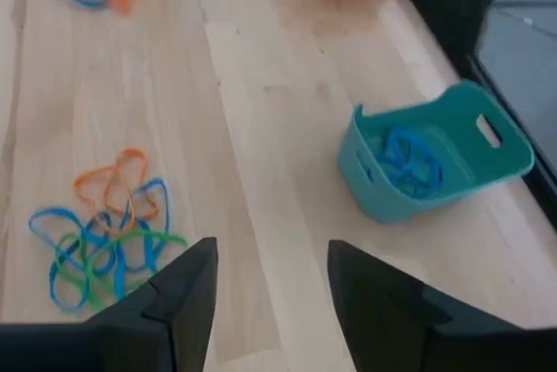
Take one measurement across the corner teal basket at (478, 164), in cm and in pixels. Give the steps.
Actual span ≈ 16.1 cm
Edges: (344, 176), (507, 114)
Apparent span = sqrt((507 - 344)^2 + (176 - 114)^2) = 174 px
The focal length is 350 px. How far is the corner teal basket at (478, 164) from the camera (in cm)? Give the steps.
Distance = focal length * actual span / apparent span = 350 * 16.1 / 174 = 32.4 cm
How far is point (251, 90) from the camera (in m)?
0.36
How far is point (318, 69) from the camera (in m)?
0.39
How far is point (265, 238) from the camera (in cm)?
28.7
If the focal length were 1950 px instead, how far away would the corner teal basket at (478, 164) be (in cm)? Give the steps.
Distance = focal length * actual span / apparent span = 1950 * 16.1 / 174 = 180.4 cm
